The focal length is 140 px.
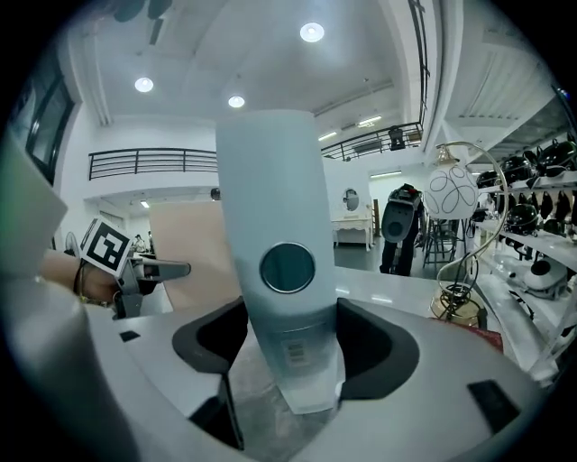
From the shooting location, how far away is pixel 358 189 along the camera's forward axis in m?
3.238

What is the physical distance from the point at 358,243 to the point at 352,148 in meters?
3.634

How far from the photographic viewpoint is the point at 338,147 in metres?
4.886

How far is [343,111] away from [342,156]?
293.8 cm

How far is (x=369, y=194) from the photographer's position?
308.1 centimetres

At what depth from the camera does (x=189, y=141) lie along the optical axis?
352.3 cm

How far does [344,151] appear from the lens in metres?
4.623

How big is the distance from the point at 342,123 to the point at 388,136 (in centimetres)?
351.2

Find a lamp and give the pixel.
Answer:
(450, 194)

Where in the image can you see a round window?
[288,266]

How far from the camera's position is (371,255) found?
265.8 cm

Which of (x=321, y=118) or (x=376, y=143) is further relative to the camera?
(x=321, y=118)

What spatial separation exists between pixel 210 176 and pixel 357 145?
5.438 meters

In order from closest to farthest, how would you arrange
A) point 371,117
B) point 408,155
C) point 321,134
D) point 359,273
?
1. point 359,273
2. point 408,155
3. point 371,117
4. point 321,134

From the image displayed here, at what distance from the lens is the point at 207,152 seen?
3.992 meters

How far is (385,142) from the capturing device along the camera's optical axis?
12.304ft

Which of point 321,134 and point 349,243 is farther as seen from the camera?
point 321,134

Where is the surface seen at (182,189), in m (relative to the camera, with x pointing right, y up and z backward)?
(-3.519, 1.410, -3.573)

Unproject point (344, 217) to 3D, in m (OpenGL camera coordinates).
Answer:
(1.444, 0.428, -3.540)
